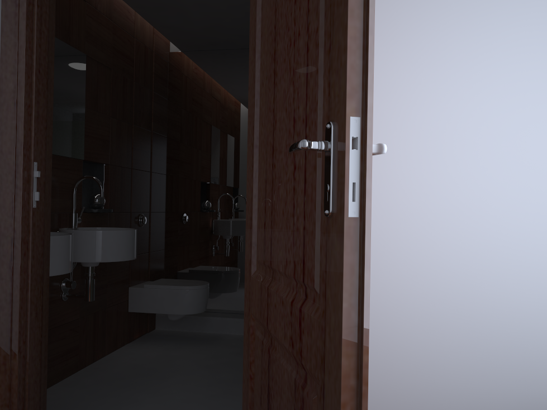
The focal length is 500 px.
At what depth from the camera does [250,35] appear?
131 cm

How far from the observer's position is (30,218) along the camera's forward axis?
148 centimetres

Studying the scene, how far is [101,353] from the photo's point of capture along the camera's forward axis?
3240mm

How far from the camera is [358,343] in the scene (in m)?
0.68

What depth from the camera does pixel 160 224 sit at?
13.4 ft

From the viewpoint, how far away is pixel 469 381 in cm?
127

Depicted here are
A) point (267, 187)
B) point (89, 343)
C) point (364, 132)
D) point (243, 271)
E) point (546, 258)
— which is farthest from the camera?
point (243, 271)

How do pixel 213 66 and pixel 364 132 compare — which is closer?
pixel 364 132

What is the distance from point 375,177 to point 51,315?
84.3 inches

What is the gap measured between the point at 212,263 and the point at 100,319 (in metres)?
1.13

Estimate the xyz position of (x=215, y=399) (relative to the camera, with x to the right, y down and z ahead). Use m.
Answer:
(-0.30, 1.01, 2.59)

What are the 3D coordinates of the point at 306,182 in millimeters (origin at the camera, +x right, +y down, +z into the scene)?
(56, -38, 845)

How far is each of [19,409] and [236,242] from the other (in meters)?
2.68

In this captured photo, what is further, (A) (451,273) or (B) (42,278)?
(B) (42,278)

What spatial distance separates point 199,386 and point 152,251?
57.3 inches

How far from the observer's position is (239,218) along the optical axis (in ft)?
13.4

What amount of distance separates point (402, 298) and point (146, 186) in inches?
114

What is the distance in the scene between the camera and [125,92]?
350cm

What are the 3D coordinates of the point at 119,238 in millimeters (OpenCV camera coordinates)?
(-821, 178, 2651)

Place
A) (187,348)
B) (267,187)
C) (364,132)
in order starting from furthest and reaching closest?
(187,348)
(267,187)
(364,132)

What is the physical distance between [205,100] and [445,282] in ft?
10.6

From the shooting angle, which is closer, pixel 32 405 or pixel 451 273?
pixel 451 273

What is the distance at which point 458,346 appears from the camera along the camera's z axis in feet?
4.18
